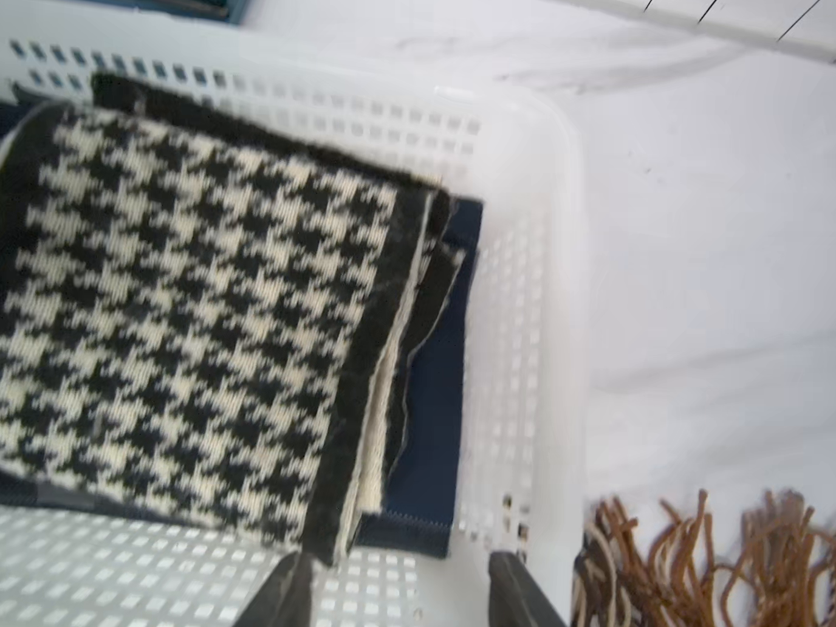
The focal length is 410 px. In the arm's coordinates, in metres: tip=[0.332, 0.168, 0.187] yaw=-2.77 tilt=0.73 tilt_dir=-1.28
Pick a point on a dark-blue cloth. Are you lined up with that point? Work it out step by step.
Dark-blue cloth: pixel (443, 390)
Spot straight below the gripper: (386, 506)
Offset right in the image ≈ 0.035 m
Offset up in the image ≈ 0.065 m
Image right, in the arm's axes = (cos(yaw), sin(yaw)) = (cos(-2.77), sin(-2.77)) = (-0.932, -0.363)
Image up, in the arm's axes = (-sin(yaw), cos(yaw)) = (0.363, -0.932)
Move = offset right * image right + offset up * image up = 0.035 * (-0.932, -0.363) + 0.065 * (0.363, -0.932) = (-0.009, -0.073) m
Target = tip + move = (0.332, 0.168) + (-0.009, -0.073) = (0.323, 0.095) m
Length of the move = sqrt((-0.009)^2 + (-0.073)^2) = 0.074 m
Lined up (within 0.02 m)? 0.074 >= 0.02, so no
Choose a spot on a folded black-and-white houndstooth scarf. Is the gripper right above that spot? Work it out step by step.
Folded black-and-white houndstooth scarf: pixel (185, 308)
Spot straight below the gripper: (386, 506)
Offset right in the image ≈ -0.108 m
Offset up in the image ≈ 0.095 m
Image right, in the arm's axes = (cos(yaw), sin(yaw)) = (cos(-2.77), sin(-2.77)) = (-0.932, -0.363)
Image up, in the arm's axes = (-sin(yaw), cos(yaw)) = (0.363, -0.932)
Move = offset right * image right + offset up * image up = -0.108 * (-0.932, -0.363) + 0.095 * (0.363, -0.932) = (0.135, -0.049) m
Target = tip + move = (0.332, 0.168) + (0.135, -0.049) = (0.467, 0.119) m
Length of the move = sqrt(0.135^2 + (-0.049)^2) = 0.144 m
Lined up (within 0.02 m)? 0.144 >= 0.02, so no
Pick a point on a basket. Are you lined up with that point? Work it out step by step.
Basket: pixel (558, 232)
Spot straight below the gripper: (386, 506)
Offset right in the image ≈ 0.078 m
Offset up in the image ≈ 0.124 m
Image right, in the arm's axes = (cos(yaw), sin(yaw)) = (cos(-2.77), sin(-2.77)) = (-0.932, -0.363)
Image up, in the arm's axes = (-sin(yaw), cos(yaw)) = (0.363, -0.932)
Move = offset right * image right + offset up * image up = 0.078 * (-0.932, -0.363) + 0.124 * (0.363, -0.932) = (-0.028, -0.144) m
Target = tip + move = (0.332, 0.168) + (-0.028, -0.144) = (0.304, 0.024) m
Length of the move = sqrt((-0.028)^2 + (-0.144)^2) = 0.147 m
Lined up (within 0.02 m)? 0.147 >= 0.02, so no
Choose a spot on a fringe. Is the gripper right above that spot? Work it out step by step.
Fringe: pixel (716, 578)
Spot straight below the gripper: (386, 506)
Offset right in the image ≈ 0.215 m
Offset up in the image ≈ -0.044 m
Image right, in the arm's axes = (cos(yaw), sin(yaw)) = (cos(-2.77), sin(-2.77)) = (-0.932, -0.363)
Image up, in the arm's axes = (-sin(yaw), cos(yaw)) = (0.363, -0.932)
Move = offset right * image right + offset up * image up = 0.215 * (-0.932, -0.363) + (-0.044) * (0.363, -0.932) = (-0.216, -0.037) m
Target = tip + move = (0.332, 0.168) + (-0.216, -0.037) = (0.116, 0.131) m
Length of the move = sqrt((-0.216)^2 + (-0.037)^2) = 0.219 m
Lined up (within 0.02 m)? 0.219 >= 0.02, so no
